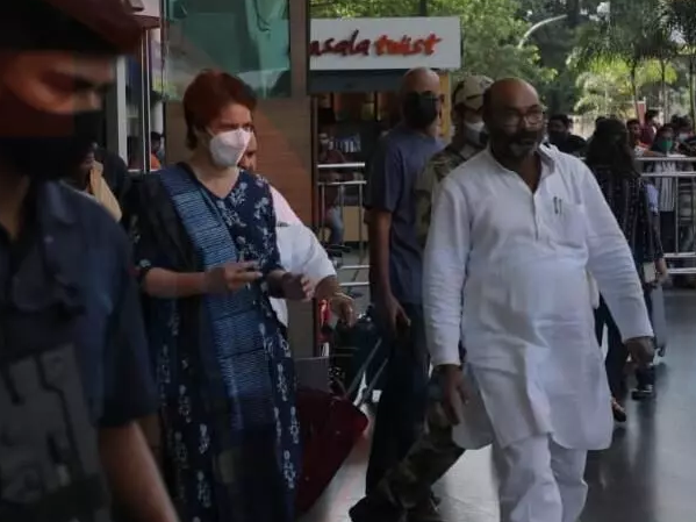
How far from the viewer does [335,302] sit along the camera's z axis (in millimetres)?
6034

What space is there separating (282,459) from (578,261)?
121 centimetres

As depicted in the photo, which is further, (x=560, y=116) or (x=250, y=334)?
(x=560, y=116)

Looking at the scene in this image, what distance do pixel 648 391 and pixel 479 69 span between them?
2432 inches

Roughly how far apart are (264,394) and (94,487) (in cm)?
334

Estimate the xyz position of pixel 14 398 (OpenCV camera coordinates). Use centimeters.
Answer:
(-42, 17, 234)

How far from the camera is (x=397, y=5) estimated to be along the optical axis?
188 feet

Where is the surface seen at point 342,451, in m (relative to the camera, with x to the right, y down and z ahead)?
(-0.02, 0.70, 6.99)

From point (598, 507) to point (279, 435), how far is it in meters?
3.01

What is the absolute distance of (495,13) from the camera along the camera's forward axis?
2893 inches

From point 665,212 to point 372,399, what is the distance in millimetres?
8483

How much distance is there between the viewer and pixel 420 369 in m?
7.87

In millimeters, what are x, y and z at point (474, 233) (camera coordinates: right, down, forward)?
(419, -93, 6261)

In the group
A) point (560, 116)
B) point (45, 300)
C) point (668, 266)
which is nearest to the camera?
point (45, 300)

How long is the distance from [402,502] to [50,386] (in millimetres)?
5070

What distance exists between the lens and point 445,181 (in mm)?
6299

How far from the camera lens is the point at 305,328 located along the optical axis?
9.84 m

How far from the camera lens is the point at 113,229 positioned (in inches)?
104

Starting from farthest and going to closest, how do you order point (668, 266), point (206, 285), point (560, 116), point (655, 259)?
1. point (668, 266)
2. point (560, 116)
3. point (655, 259)
4. point (206, 285)

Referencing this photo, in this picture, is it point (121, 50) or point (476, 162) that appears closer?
point (121, 50)

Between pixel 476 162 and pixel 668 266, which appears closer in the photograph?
pixel 476 162

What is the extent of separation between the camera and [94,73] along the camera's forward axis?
7.86 feet

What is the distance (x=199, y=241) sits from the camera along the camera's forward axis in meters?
5.75
